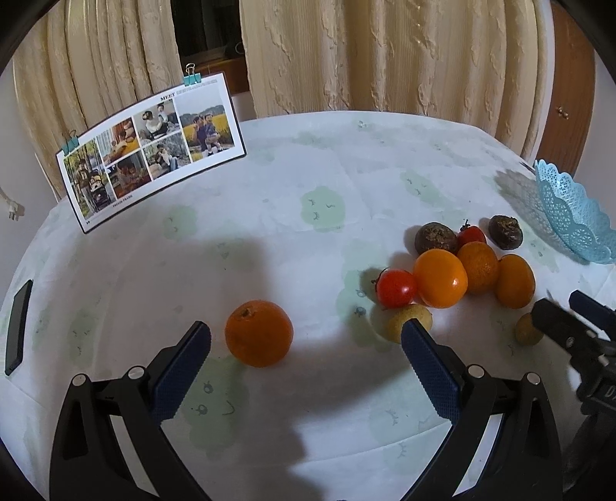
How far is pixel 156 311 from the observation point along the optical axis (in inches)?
6.31

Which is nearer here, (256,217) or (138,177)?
(256,217)

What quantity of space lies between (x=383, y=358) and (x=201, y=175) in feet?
1.045

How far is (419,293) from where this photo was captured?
0.465 feet

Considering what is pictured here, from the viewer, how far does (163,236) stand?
0.222m

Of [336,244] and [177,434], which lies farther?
[336,244]

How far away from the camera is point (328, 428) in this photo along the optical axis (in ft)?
0.340

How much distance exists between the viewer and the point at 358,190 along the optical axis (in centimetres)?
24.7

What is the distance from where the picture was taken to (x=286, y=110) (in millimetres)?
589

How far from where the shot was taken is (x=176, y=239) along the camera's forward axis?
0.708 feet

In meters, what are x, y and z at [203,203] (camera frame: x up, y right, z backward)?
(0.060, -0.119, -0.255)

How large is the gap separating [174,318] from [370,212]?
0.644 ft

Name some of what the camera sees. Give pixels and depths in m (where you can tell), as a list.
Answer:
- photo calendar (150, 148): 0.261 m
- small yellow fruit (400, 322)
- lone orange (259, 333): 0.116 m
- black phone (17, 328)
- round table (308, 162): 0.299 m

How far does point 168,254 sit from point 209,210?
68 millimetres

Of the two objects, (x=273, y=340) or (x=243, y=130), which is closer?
(x=273, y=340)

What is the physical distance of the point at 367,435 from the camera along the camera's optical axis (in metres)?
0.099

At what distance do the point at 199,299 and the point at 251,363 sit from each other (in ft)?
0.251

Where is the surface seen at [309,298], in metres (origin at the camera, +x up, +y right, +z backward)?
(-0.030, 0.003, -0.163)
